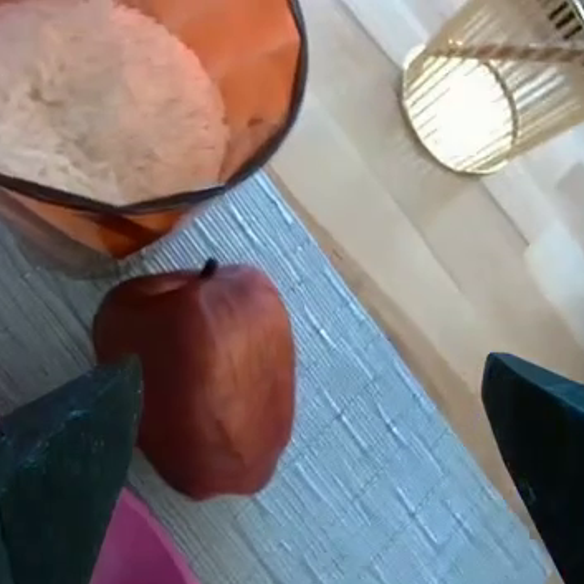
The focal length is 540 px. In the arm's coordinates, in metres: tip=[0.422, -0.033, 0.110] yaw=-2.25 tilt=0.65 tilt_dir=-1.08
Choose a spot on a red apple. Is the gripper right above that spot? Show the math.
Red apple: pixel (199, 320)
Going straight down, the gripper lands at: (257, 395)
Error right in the image ≈ -0.019 m
Error up in the image ≈ 0.021 m
Image right, in the arm's axes = (cos(yaw), sin(yaw)) = (cos(-2.25), sin(-2.25)) = (-0.628, -0.778)
Image up, in the arm's axes = (-sin(yaw), cos(yaw)) = (0.778, -0.628)
Move = error right × image right + error up × image up = -0.019 × (-0.628, -0.778) + 0.021 × (0.778, -0.628) = (0.028, 0.002) m
New position = tip + move = (0.422, -0.033) + (0.028, 0.002) = (0.450, -0.031) m
Length of the move = √(0.028² + 0.002²) = 0.028 m
Lined up (within 0.02 m)? 0.028 ≥ 0.02, so no
